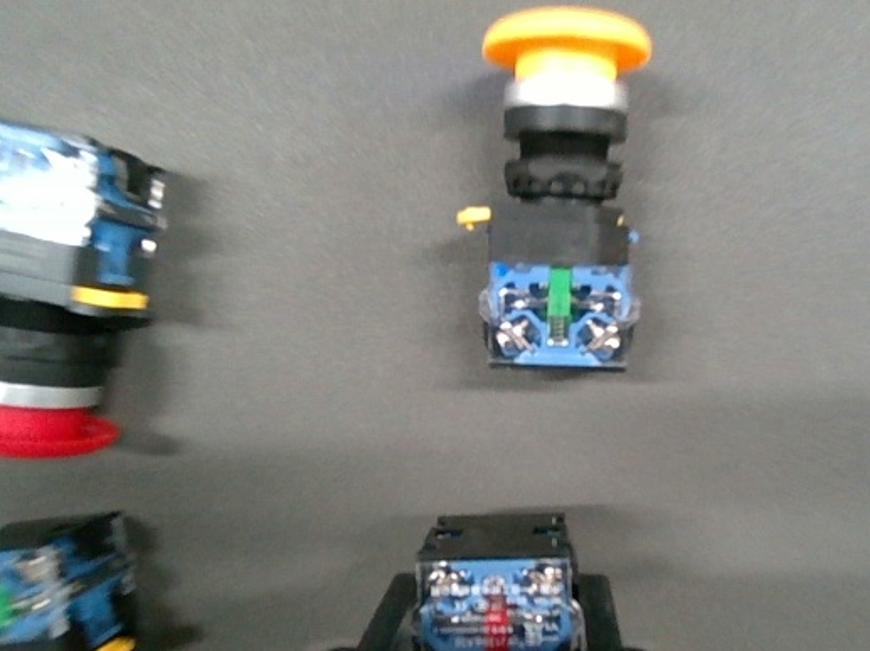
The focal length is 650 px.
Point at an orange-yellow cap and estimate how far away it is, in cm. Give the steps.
Position in the image: (542, 39)
Edge pixels: (483, 41), (650, 44)
Size in the image = √((650 - 483)² + (44 - 41)²) = 167 px
Physical size ≈ 3.7 cm
Depth = focal length × physical size / size in the image = 650 × 3.7 / 167 = 14.4 cm
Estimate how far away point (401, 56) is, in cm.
16.8
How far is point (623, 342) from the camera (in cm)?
15.5
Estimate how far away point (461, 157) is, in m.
0.172
